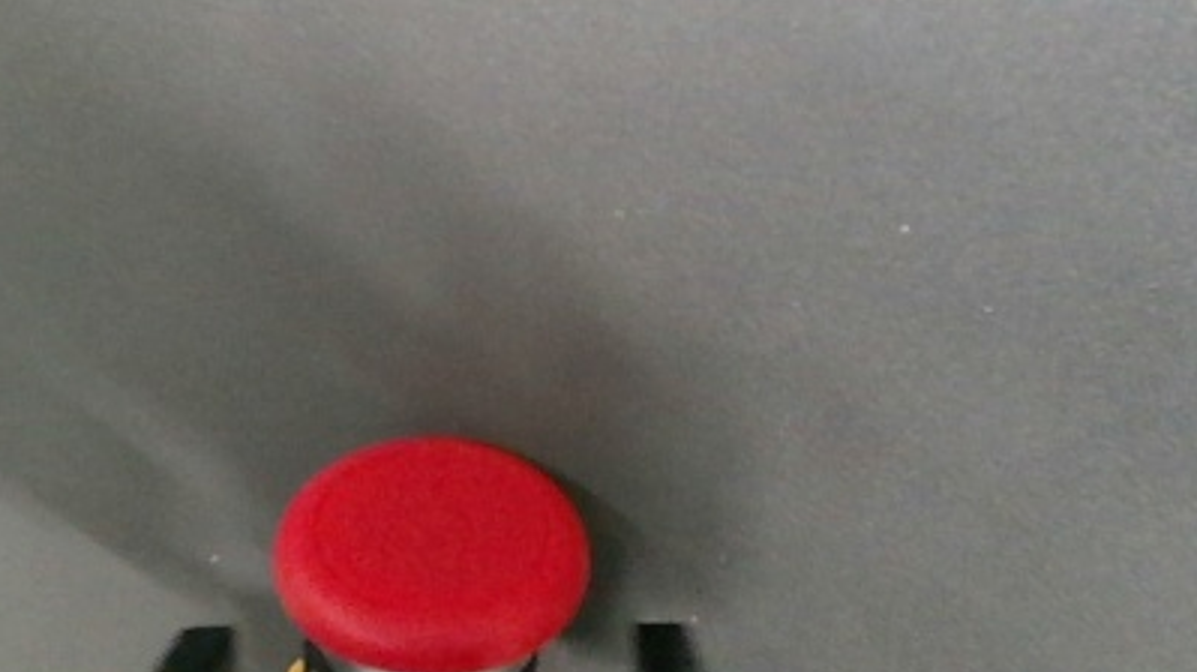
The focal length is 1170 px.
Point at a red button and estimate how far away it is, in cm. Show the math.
Position in the image: (430, 559)
Opposite edges: (274, 558), (586, 558)
Size in the image = 586 - 274 = 312 px
Physical size ≈ 3.8 cm
Depth = focal length · physical size / size in the image = 1170 · 3.8 / 312 = 14.2 cm
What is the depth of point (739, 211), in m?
0.138
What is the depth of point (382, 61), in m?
0.139
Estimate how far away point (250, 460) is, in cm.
17.0
